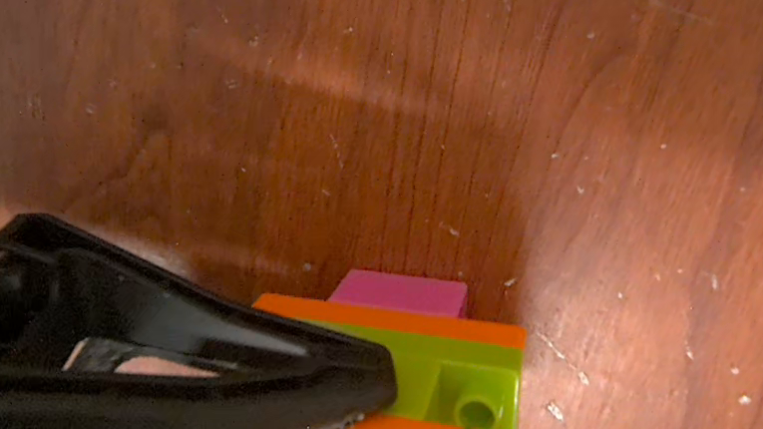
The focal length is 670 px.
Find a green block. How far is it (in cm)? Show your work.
Location: (461, 377)
Opposite edges: (408, 417), (422, 335)
Span in pixels = √((422 − 408)² + (417 − 335)²) = 83 px
Physical span ≈ 1.6 cm
Depth = focal length × physical span / span in pixels = 670 × 1.6 / 83 = 12.9 cm
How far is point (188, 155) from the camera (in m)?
0.175
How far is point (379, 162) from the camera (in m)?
0.166
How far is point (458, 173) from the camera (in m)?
0.163
